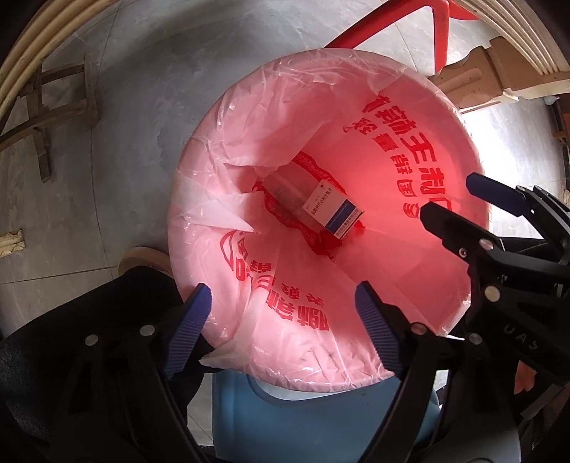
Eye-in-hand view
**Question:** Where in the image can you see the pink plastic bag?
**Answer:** (409,150)

